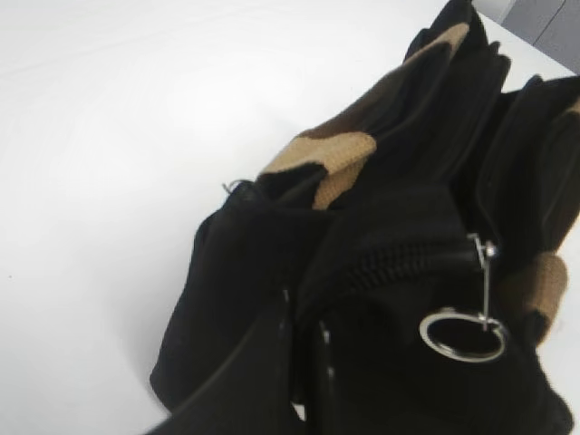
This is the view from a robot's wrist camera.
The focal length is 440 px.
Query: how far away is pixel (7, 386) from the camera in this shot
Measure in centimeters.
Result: 22.7cm.
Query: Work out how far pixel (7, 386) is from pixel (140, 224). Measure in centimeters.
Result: 11.2cm.
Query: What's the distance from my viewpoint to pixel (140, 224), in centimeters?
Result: 29.3cm.
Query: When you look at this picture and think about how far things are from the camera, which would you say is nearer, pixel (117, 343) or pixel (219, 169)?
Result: Pixel (117, 343).
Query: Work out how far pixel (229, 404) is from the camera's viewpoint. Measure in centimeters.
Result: 6.9cm.
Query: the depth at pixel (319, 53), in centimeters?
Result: 43.5cm.
